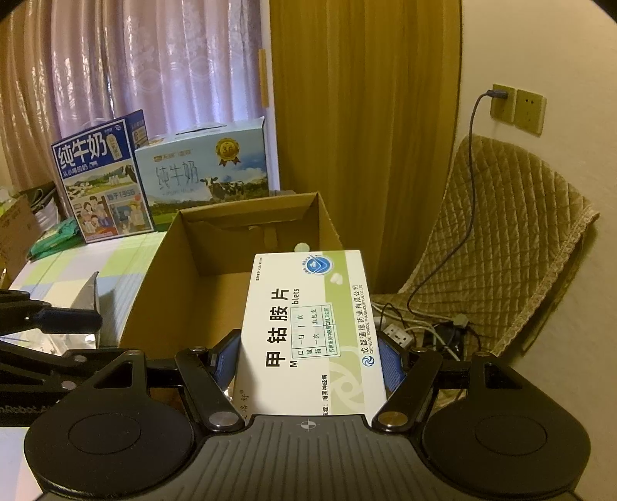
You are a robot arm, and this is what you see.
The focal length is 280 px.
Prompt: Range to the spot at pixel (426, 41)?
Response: 529 millimetres from the camera.

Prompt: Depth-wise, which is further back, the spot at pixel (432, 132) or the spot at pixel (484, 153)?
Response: It would be the spot at pixel (432, 132).

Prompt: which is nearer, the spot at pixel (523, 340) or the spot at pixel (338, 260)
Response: the spot at pixel (338, 260)

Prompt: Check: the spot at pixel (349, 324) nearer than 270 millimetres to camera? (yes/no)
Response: Yes.

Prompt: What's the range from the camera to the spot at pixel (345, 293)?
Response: Depth: 152 millimetres.

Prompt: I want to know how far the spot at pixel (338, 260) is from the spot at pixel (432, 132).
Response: Close to 723 millimetres.

